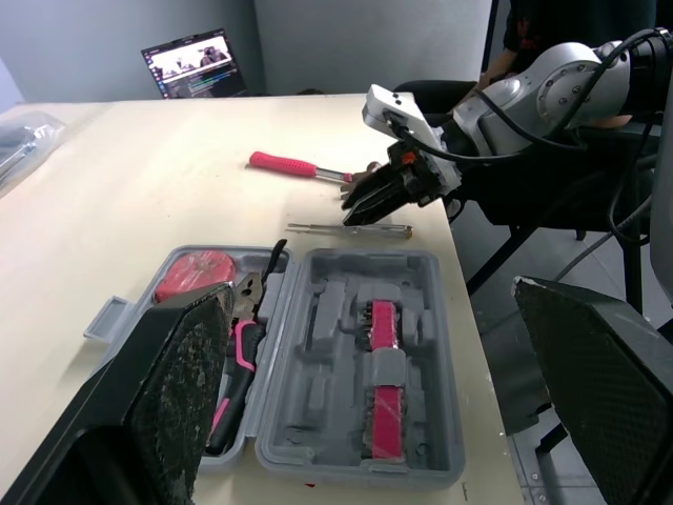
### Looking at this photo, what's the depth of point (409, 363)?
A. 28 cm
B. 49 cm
A. 28 cm

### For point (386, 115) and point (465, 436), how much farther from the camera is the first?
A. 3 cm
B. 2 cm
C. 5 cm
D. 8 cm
D. 8 cm

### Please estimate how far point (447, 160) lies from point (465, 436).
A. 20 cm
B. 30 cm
A. 20 cm

